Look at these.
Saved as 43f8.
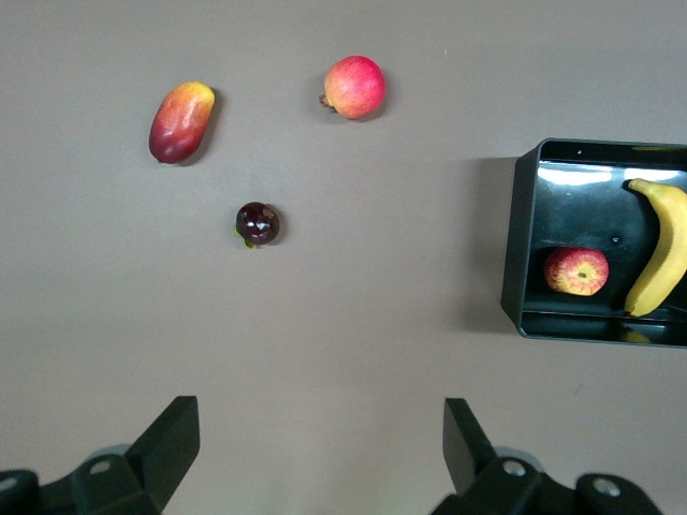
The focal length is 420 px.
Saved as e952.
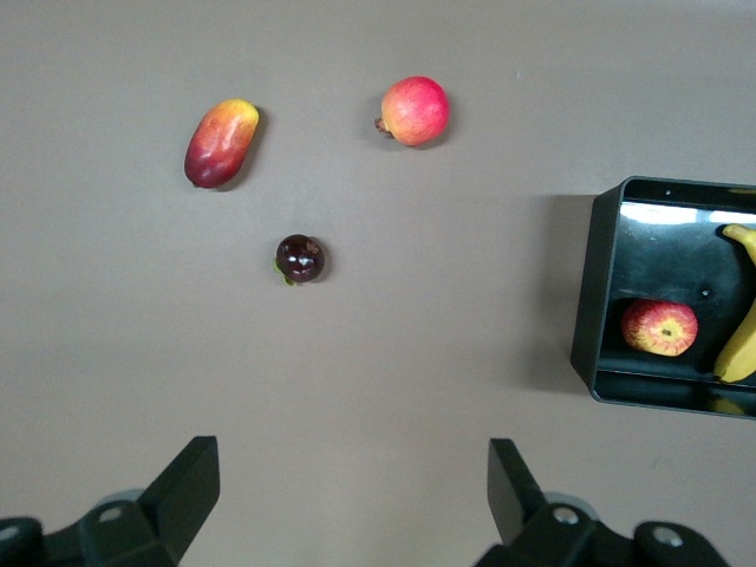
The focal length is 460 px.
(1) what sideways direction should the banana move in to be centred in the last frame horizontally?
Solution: left
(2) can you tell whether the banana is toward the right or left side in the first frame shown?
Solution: right
